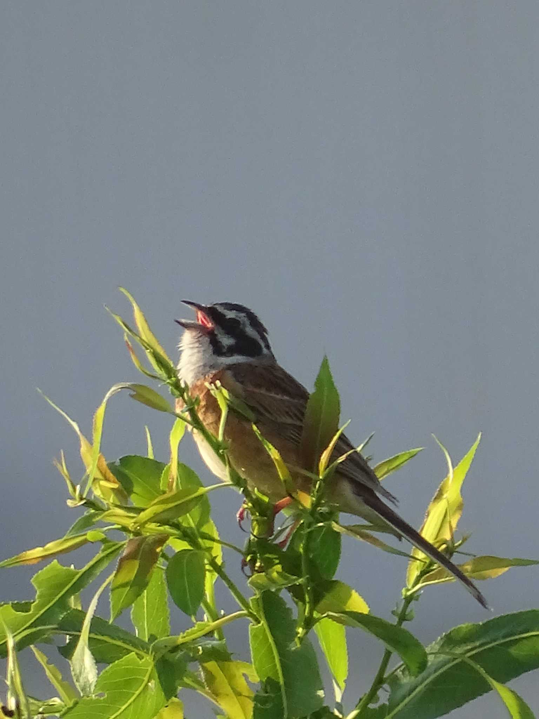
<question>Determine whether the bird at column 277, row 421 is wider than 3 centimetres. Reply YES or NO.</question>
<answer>YES</answer>
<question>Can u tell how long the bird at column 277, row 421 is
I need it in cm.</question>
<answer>17.5 centimetres</answer>
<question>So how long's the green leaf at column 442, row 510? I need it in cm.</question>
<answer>5.4 centimetres</answer>
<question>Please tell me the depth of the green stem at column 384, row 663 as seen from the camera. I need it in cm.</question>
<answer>41.2 centimetres</answer>
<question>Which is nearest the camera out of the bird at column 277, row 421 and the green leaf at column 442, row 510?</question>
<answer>the green leaf</answer>
